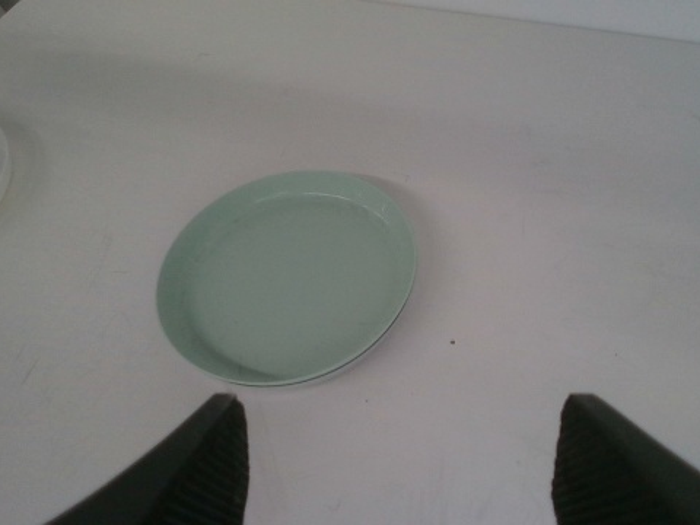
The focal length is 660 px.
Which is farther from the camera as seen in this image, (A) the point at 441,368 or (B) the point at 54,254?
(B) the point at 54,254

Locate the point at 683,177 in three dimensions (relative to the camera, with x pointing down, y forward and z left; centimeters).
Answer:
(-6.4, 49.1, -25.0)

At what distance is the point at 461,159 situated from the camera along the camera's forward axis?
1.768 ft

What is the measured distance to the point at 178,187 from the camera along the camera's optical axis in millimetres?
562

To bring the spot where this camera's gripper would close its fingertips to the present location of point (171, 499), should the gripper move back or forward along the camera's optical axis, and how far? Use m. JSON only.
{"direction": "back", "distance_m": 0.036}

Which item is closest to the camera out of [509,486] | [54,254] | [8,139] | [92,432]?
[509,486]

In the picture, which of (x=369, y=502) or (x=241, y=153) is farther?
(x=241, y=153)

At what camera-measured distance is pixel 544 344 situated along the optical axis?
430 mm

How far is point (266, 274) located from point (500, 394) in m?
0.190

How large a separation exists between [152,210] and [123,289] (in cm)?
7.6

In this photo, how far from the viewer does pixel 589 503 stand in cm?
10.1

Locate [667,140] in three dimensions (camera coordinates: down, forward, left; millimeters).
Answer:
(-96, 515, -250)

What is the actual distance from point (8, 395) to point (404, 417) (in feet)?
0.915

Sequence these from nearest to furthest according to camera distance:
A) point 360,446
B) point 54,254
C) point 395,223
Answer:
point 360,446
point 395,223
point 54,254

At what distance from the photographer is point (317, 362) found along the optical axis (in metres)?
0.441

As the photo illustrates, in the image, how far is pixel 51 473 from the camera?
43.1 centimetres

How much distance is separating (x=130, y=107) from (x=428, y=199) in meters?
0.311

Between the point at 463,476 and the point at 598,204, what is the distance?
0.230 m

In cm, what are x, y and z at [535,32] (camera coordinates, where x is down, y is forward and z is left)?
(-21.6, 61.8, -17.5)

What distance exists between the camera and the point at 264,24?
2.260 feet

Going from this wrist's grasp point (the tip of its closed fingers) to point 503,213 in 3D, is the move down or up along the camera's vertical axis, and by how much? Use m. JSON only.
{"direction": "up", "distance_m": 0.068}

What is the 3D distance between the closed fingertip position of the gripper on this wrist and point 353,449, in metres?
0.303

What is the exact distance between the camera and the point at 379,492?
1.282ft

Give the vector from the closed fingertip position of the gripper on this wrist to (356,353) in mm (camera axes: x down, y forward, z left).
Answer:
(27, 304, 6)

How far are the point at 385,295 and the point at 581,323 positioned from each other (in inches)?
5.21

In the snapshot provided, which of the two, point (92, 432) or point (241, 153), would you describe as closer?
point (92, 432)

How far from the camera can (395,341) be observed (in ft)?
1.475
